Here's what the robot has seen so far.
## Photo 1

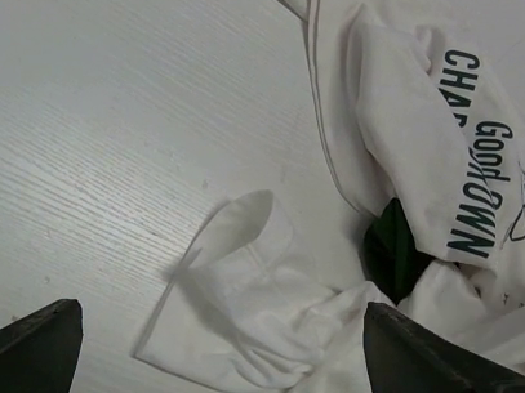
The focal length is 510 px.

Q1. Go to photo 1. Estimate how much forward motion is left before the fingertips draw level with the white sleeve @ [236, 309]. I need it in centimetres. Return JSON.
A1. {"value_cm": 9.6}

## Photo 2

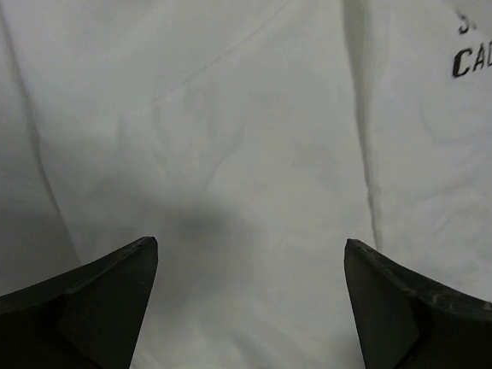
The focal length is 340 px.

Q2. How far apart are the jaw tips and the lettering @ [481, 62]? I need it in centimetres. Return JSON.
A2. {"value_cm": 27.5}

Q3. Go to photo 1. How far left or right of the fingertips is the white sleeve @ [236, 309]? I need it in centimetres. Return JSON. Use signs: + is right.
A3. {"right_cm": 0.4}

